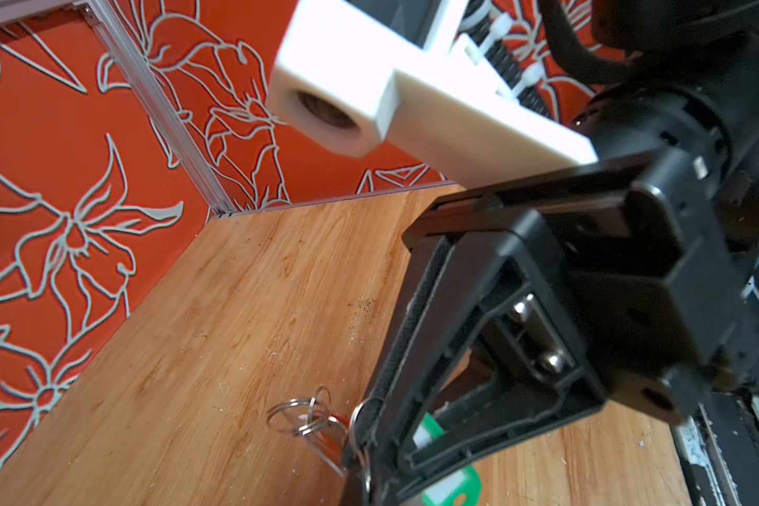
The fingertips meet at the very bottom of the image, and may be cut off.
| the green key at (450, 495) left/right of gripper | right |
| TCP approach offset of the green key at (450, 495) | 1.6 centimetres |
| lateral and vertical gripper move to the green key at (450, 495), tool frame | 2.9 centimetres right, 2.9 centimetres down |
